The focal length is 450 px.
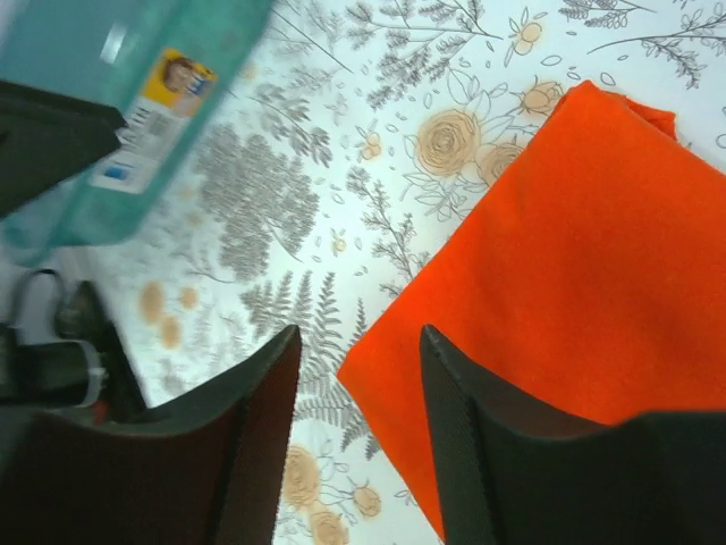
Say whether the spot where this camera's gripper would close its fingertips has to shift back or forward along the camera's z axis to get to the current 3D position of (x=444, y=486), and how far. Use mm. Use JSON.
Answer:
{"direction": "back", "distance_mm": 41}

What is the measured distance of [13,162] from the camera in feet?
0.536

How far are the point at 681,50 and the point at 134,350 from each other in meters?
0.453

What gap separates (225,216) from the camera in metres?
0.361

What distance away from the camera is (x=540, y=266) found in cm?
19.6

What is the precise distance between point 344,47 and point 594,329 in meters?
0.245

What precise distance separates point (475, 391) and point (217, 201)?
1.064 ft

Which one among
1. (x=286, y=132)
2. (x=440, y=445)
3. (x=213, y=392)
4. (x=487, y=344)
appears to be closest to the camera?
(x=213, y=392)

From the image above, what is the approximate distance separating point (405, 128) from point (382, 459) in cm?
20.2

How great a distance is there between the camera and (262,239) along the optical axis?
33.6 cm

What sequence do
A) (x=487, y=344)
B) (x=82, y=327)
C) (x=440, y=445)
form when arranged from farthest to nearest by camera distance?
1. (x=82, y=327)
2. (x=487, y=344)
3. (x=440, y=445)

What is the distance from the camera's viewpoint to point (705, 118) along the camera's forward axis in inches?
7.64

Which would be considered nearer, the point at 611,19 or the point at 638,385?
the point at 638,385

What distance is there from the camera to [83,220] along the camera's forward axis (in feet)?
1.232

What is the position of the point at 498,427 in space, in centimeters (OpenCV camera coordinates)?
(2.1, 2.3, 6.7)

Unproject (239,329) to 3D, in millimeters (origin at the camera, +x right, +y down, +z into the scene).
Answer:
(-95, 40, 342)

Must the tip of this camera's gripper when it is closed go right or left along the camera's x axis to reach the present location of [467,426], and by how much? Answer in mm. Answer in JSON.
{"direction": "right", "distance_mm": 21}

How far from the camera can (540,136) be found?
0.196 m

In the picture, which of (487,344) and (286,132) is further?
(286,132)

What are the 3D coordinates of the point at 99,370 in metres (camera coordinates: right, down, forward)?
(-0.250, 0.088, 0.418)

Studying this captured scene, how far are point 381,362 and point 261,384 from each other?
150mm

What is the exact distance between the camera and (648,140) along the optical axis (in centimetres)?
17.4

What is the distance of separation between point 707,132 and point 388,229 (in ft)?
0.534

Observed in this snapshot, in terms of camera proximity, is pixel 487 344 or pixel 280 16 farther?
pixel 280 16

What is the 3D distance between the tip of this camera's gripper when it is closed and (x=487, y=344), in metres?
0.084

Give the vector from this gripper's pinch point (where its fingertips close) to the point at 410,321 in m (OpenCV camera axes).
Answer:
(0.026, 0.004, 0.082)

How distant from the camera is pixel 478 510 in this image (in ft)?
0.247
